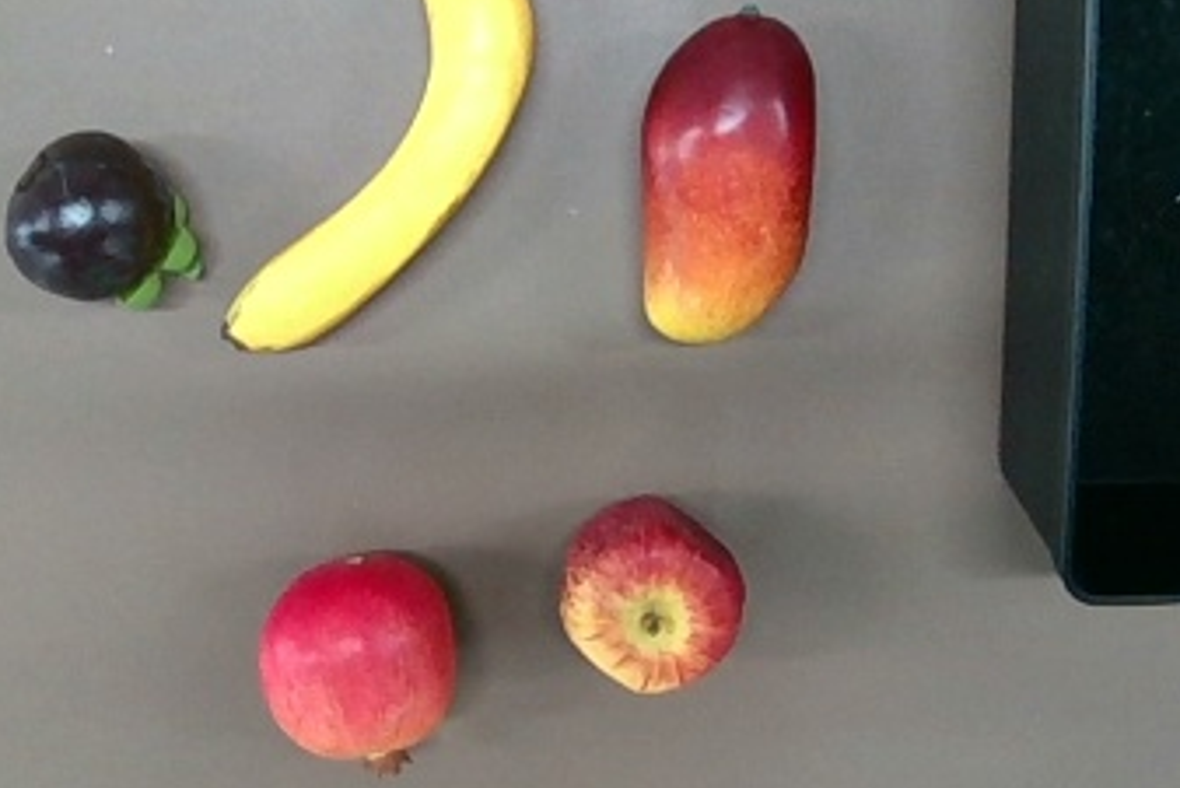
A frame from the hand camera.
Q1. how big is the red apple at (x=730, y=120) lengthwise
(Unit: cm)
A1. 11.4 cm.

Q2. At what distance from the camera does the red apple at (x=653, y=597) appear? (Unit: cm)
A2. 50.0 cm.

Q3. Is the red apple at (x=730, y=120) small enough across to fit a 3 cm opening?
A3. No.

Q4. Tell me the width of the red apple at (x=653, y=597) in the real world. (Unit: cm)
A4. 7.0 cm.

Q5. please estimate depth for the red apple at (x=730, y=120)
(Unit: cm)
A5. 47.1 cm.

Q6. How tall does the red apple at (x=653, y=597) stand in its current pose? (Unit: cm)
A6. 6.4 cm.

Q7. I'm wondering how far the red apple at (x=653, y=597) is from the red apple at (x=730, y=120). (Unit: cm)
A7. 17.5 cm.

